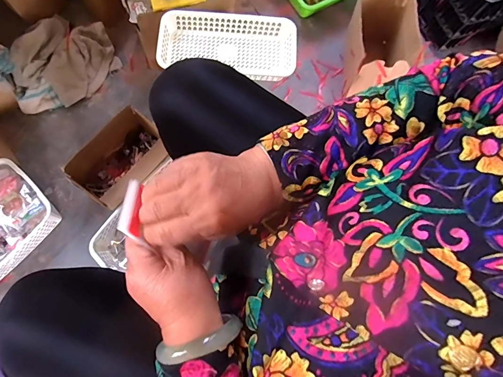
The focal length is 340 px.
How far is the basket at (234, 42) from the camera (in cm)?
69.5
